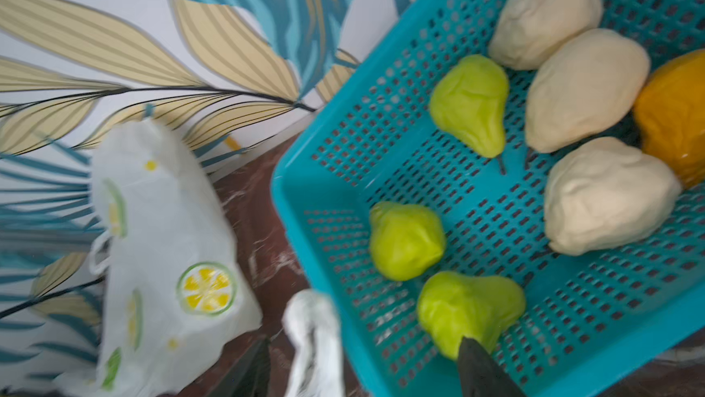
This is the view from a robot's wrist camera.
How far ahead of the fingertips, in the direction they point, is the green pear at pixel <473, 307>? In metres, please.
0.090 m
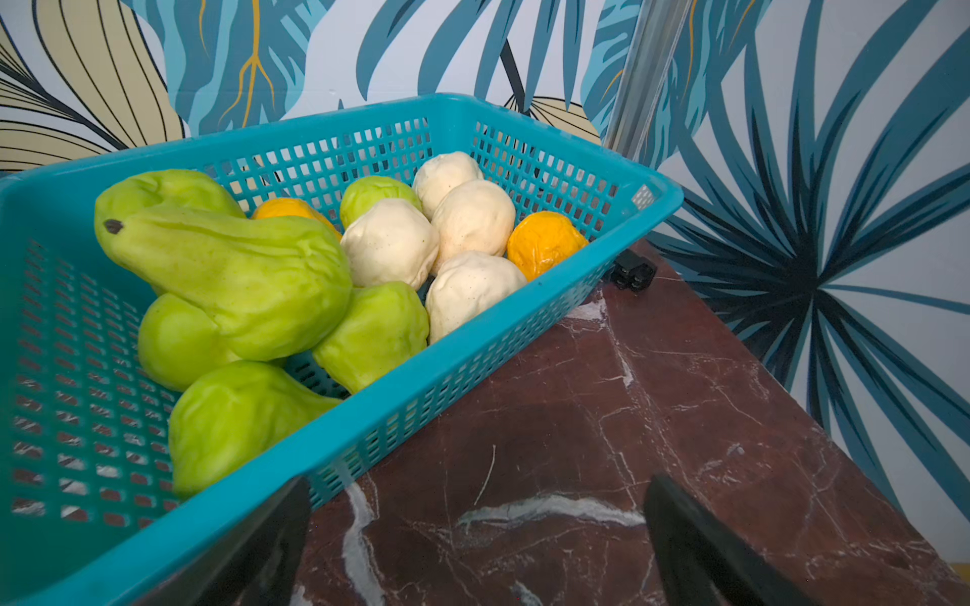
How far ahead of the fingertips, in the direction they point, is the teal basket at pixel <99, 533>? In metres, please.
0.007 m
